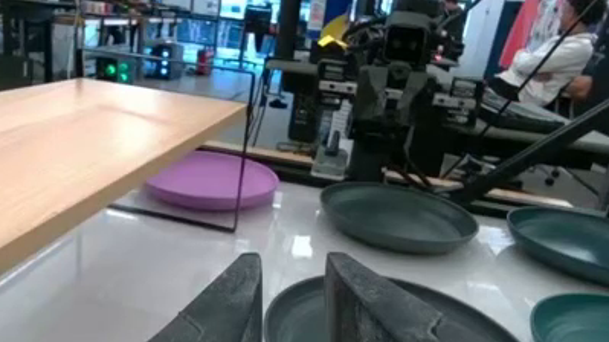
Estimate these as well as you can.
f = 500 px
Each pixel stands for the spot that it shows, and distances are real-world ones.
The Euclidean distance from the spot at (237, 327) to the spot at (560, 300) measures 48.4 centimetres.
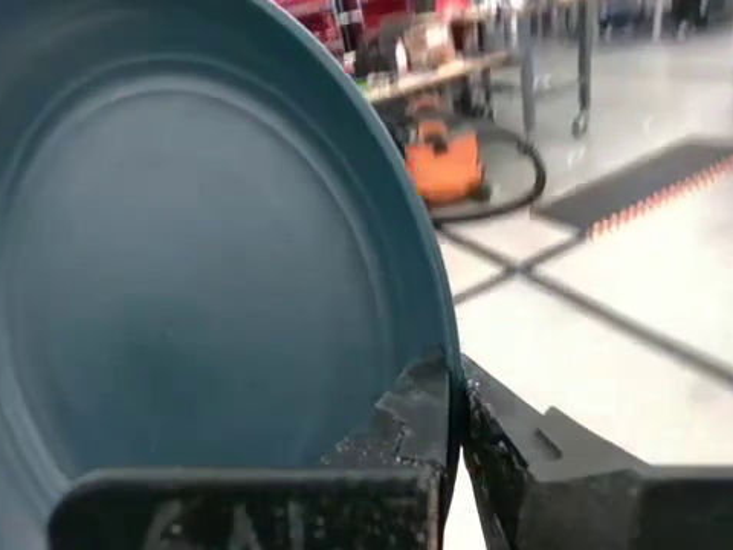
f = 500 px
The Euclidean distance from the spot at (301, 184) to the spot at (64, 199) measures 7.8 centimetres.
